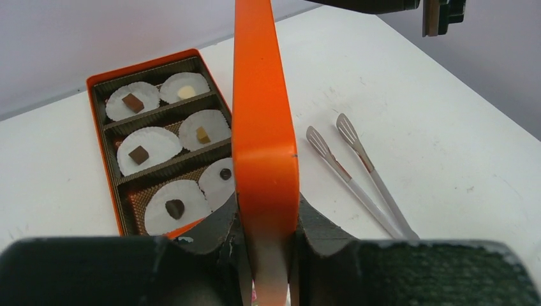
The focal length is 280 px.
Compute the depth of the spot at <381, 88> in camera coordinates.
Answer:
Measured from the camera, the spot at <381, 88> is 57.2 cm away.
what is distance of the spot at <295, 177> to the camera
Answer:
By my estimate, the spot at <295, 177> is 7.9 cm from the camera.
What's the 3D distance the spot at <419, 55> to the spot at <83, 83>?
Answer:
Measured in 3D, the distance from the spot at <419, 55> to the spot at <83, 83> is 72.1 cm.
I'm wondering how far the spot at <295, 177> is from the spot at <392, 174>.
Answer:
The vector from the spot at <392, 174> to the spot at <295, 177> has a length of 43.7 cm.
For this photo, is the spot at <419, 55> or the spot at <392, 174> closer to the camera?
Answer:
Of the spot at <419, 55> and the spot at <392, 174>, nearest the camera position is the spot at <392, 174>.
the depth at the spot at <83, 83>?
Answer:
The range from the camera to the spot at <83, 83> is 53.3 cm.
